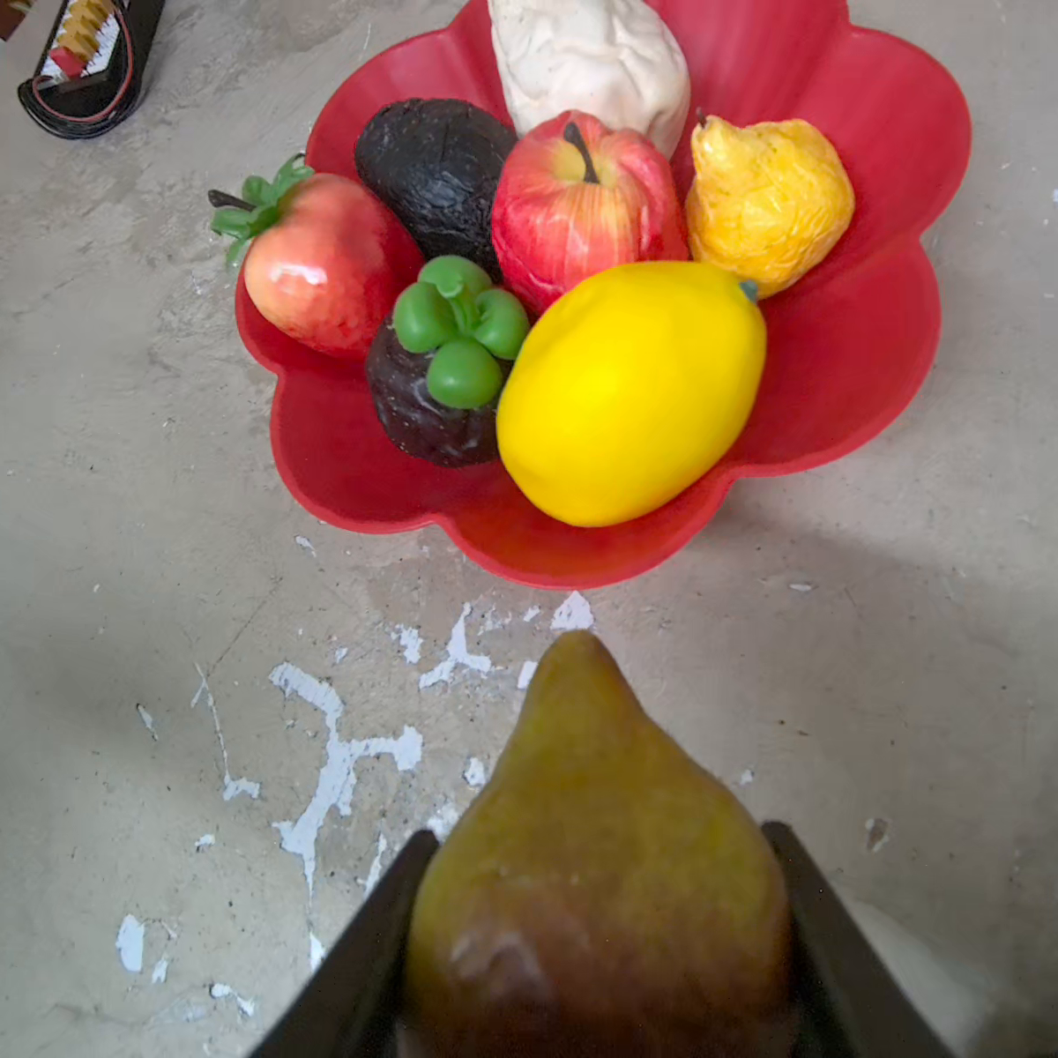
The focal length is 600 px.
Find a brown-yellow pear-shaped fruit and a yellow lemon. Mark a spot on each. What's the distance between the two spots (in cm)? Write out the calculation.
Brown-yellow pear-shaped fruit: pixel (598, 935), depth: about 6.5 cm
Yellow lemon: pixel (627, 398), depth: about 14.9 cm
Difference across the image: about 7.2 cm
Depth difference = 14.9 - 6.5 = 8.4 cm
Total distance = sqrt(difference across the image^2 + depth difference^2) = sqrt(7.2^2 + 8.4^2) = 11.1 cm
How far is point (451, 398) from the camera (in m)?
0.186
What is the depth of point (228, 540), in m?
0.257
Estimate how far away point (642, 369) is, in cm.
14.7
